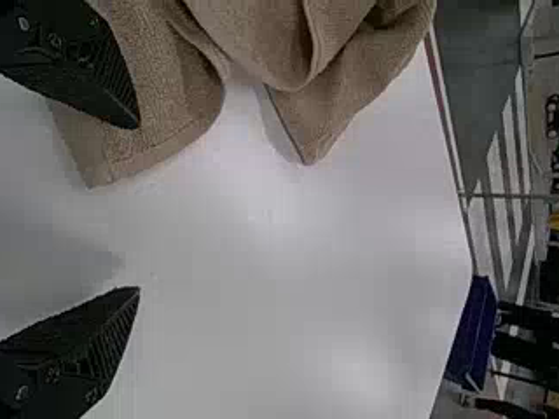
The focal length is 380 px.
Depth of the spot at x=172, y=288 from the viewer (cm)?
About 22.2 cm.
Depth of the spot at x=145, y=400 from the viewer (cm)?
About 21.3 cm.
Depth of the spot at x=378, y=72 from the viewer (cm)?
About 27.7 cm.
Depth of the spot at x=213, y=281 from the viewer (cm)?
About 24.6 cm.
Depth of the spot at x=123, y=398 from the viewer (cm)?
About 20.2 cm.
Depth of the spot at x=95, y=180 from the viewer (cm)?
About 18.2 cm.
